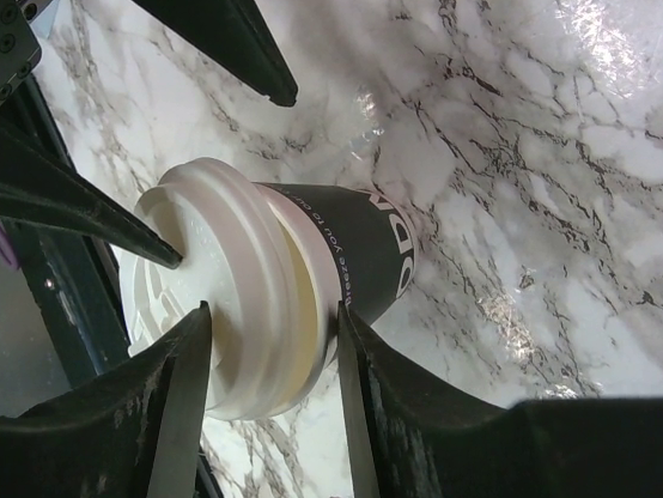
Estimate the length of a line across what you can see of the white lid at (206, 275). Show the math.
Actual span ~ 8.2 cm
Edges: (191, 162), (227, 418)
Span in pixels = sqrt((227 - 191)**2 + (418 - 162)**2) = 259 px
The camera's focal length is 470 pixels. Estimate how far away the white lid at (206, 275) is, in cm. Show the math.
Distance from the camera = focal length * actual span / span in pixels = 470 * 8.2 / 259 = 14.9 cm
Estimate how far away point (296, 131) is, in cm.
26.2
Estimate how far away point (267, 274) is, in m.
0.135
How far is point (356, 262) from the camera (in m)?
0.168
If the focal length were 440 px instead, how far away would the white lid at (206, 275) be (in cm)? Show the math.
Distance from the camera = focal length * actual span / span in pixels = 440 * 8.2 / 259 = 13.9 cm
